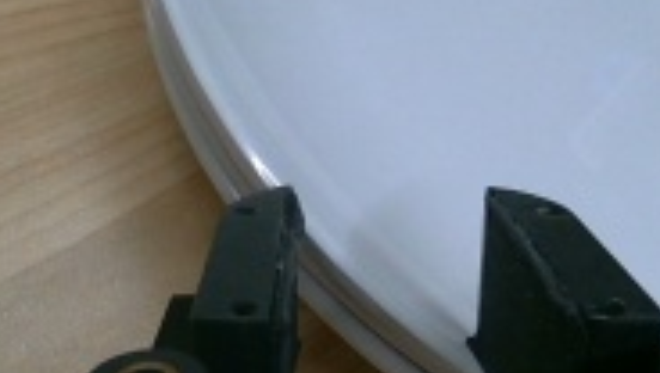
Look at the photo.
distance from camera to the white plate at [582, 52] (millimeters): 193
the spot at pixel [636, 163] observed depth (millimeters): 184
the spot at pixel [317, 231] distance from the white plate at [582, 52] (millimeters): 119
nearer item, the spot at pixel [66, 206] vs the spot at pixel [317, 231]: spot at pixel [317, 231]
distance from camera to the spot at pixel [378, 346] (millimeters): 106
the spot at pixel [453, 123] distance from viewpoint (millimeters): 162
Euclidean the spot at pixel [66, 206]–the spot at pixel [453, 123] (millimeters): 78
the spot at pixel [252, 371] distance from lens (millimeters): 72
